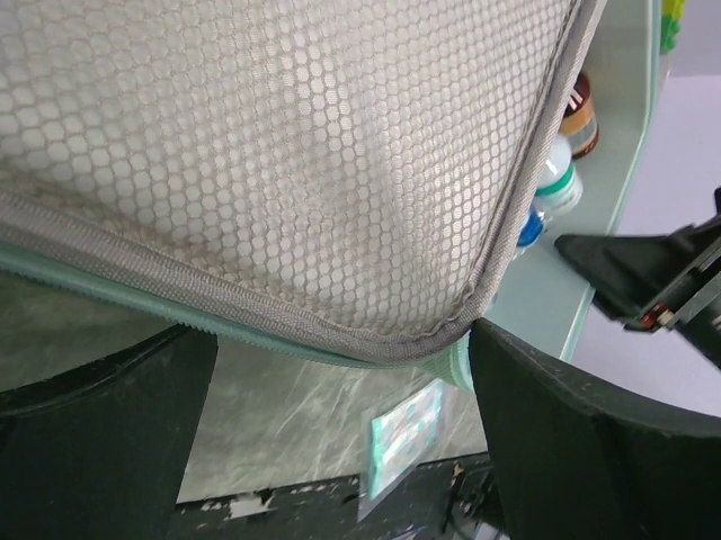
Any idea how far the spot at pixel (x=117, y=280) is from the spot at pixel (x=695, y=35)? (in centimeters)
Roughly 94.2 centimeters
How far off is the spot at pixel (x=633, y=428) from whoever took this picture? (in centimeters)
Roughly 6.0 centimeters
Estimate depth: the spot at pixel (x=291, y=441). (in centimeters)
Roughly 24.3 centimeters
Please tell me whether the spot at pixel (x=204, y=437) or the spot at pixel (x=47, y=348) is farther from the camera.
The spot at pixel (x=204, y=437)
What's the z-distance of the spot at pixel (x=695, y=35) from the camera? (in centimeters)
Roughly 70.8 centimeters
